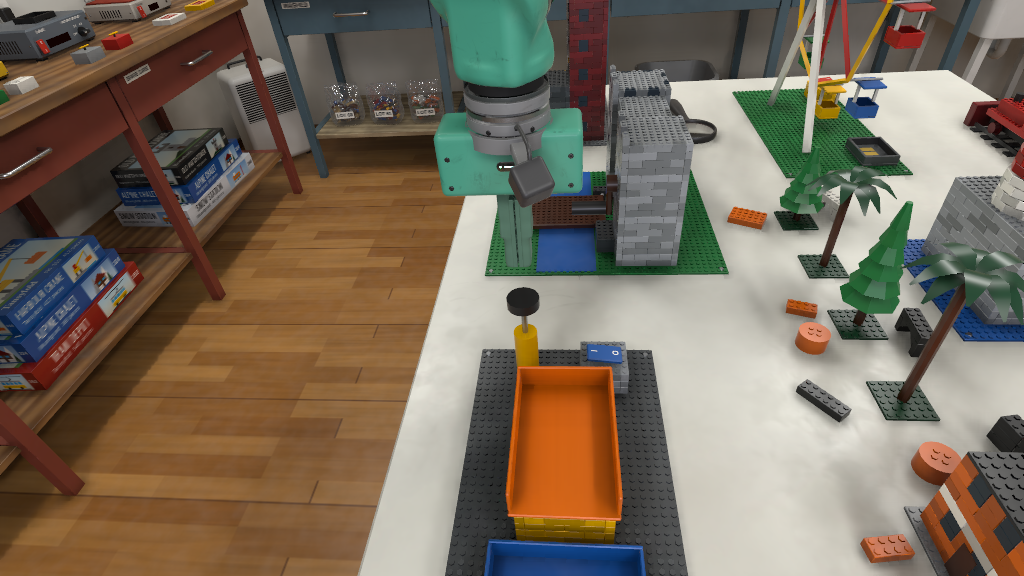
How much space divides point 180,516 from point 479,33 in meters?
1.504

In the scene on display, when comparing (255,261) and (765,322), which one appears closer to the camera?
(765,322)

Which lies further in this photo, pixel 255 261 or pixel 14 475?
pixel 255 261

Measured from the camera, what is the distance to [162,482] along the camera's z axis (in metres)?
1.472

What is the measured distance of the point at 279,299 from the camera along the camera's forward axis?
2.050 m

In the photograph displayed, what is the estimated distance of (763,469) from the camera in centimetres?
50.1

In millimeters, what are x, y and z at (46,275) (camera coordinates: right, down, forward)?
(-1263, -34, 1505)

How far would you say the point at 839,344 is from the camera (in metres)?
0.612

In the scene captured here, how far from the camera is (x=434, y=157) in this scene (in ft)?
9.488

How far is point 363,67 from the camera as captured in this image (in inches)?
118.39

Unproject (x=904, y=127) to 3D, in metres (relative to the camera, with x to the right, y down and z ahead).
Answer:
(0.715, -0.293, 1.010)

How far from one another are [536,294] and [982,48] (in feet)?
8.696

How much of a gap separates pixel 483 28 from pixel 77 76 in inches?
62.98

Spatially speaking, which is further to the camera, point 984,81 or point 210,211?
point 984,81

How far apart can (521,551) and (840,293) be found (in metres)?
0.501

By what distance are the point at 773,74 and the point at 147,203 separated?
99.69 inches

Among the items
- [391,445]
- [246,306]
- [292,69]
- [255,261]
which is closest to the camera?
[391,445]

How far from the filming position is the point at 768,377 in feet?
1.913

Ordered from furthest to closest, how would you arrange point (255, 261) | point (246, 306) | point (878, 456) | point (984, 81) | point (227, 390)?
point (984, 81) > point (255, 261) > point (246, 306) > point (227, 390) > point (878, 456)

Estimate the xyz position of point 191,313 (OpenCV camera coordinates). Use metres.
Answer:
(-1.169, 0.093, 2.022)

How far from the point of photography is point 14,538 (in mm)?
1376

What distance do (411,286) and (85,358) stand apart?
0.983 meters

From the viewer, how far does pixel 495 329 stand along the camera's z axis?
0.670 m
